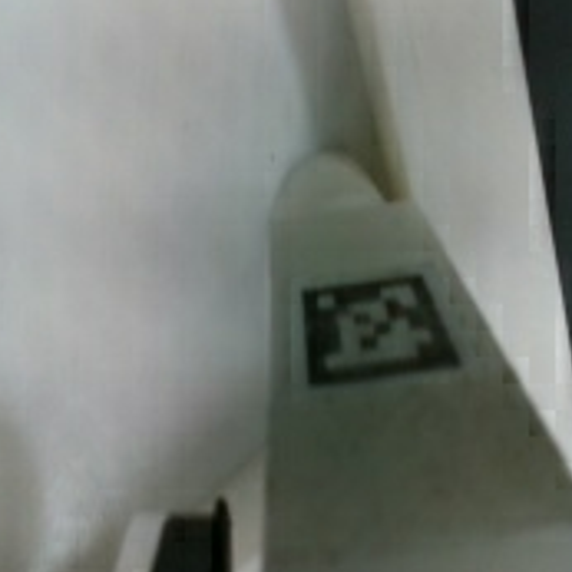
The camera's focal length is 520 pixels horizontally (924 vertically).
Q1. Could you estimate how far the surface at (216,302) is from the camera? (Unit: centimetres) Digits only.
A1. 13.5

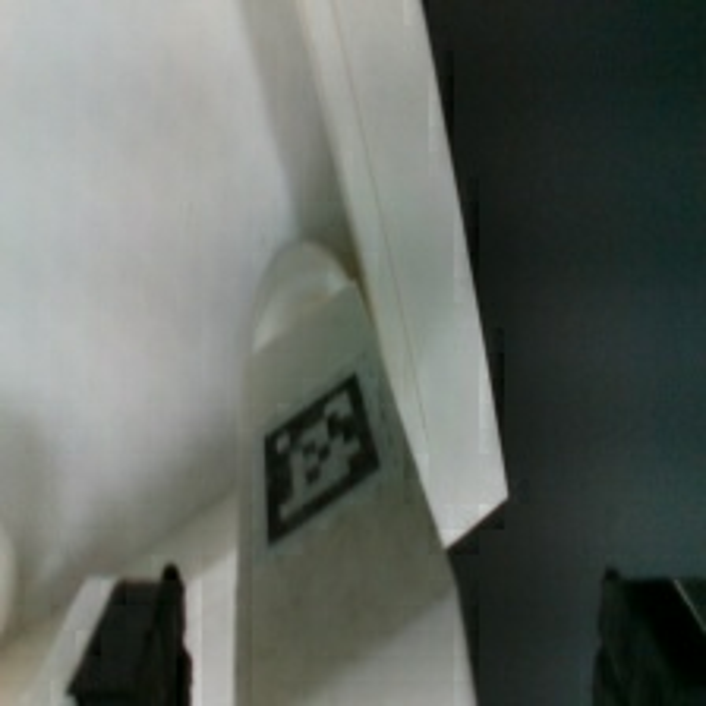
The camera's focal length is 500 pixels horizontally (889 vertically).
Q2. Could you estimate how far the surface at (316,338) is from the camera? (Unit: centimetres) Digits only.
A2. 11.3

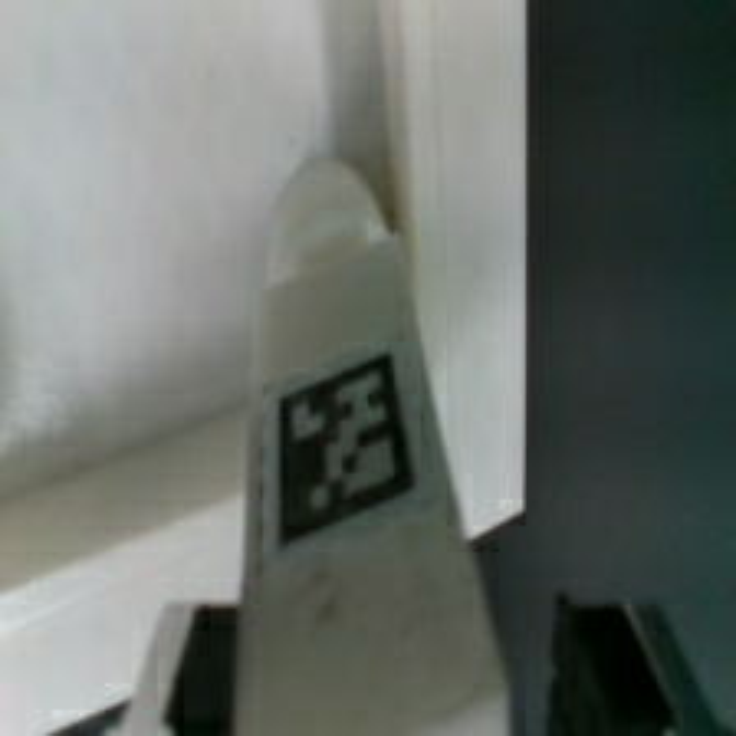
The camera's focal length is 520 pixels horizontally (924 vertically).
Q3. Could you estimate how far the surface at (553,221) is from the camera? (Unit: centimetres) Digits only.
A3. 15.9

